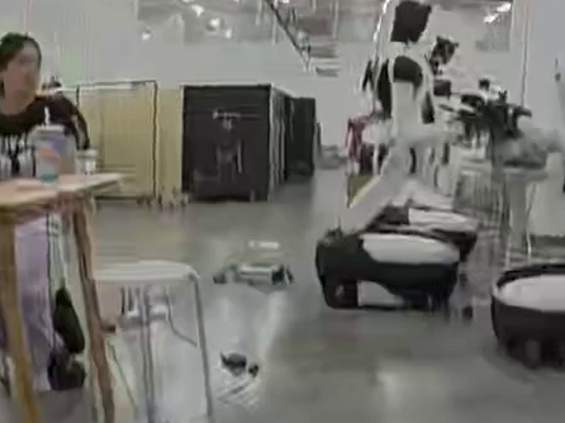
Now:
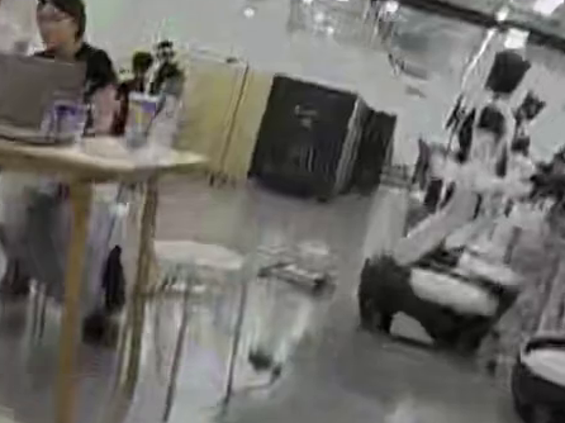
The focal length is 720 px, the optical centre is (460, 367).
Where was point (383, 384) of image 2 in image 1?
[363, 356]
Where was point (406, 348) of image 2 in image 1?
[377, 316]
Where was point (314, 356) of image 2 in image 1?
[289, 347]
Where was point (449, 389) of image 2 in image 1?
[430, 345]
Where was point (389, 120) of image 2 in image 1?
[308, 104]
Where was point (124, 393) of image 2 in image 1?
out of view
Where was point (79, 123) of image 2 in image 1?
out of view
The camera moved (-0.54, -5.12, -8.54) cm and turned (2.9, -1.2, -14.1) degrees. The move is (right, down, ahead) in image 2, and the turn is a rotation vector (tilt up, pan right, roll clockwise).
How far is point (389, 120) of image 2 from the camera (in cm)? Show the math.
Same point in image 1: (308, 104)
Lens distortion: too large to triangulate
Depth by eye ≈ 796.7 cm
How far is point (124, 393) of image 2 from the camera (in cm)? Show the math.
Same point in image 1: out of view, so can't triangulate
Depth by eye ≈ 213.7 cm
